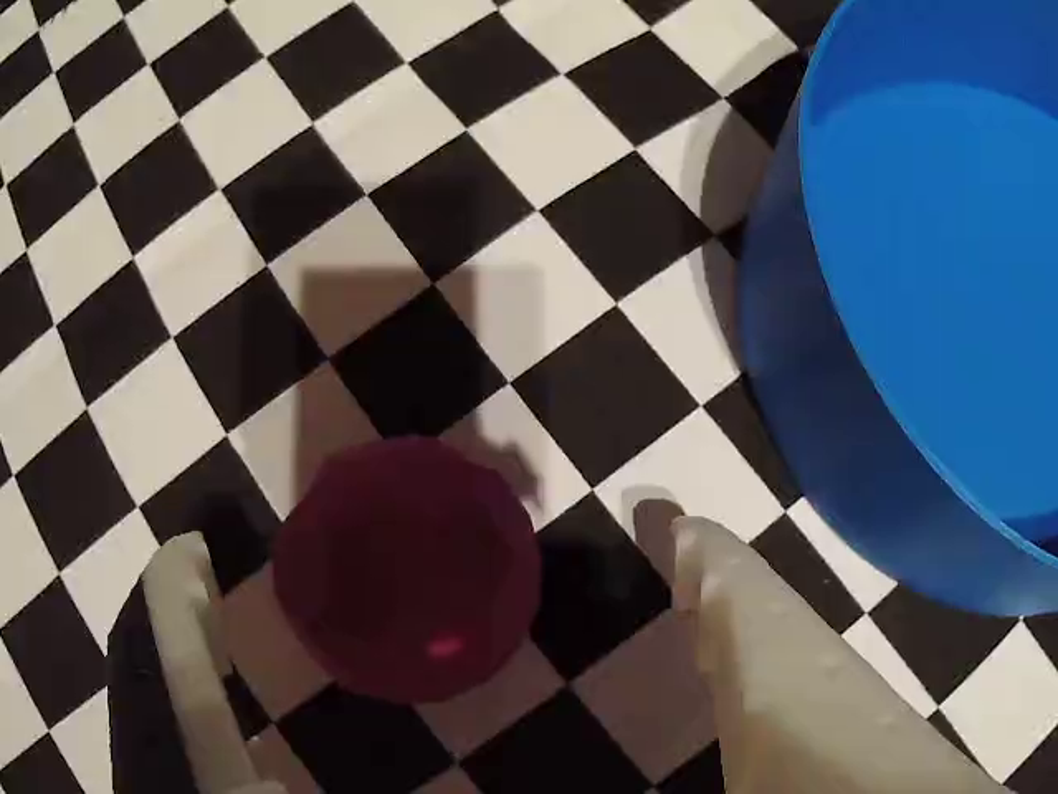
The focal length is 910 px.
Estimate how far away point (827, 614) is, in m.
0.13
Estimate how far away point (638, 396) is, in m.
0.14
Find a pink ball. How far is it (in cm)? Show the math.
Position in the image: (405, 561)
Opposite edges: (300, 502), (520, 644)
Size in pixels = sqrt((520 - 300)^2 + (644 - 502)^2) = 262 px
True size ≈ 3.1 cm
Depth = focal length * true size / size in pixels = 910 * 3.1 / 262 = 10.8 cm
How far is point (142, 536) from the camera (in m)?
0.13
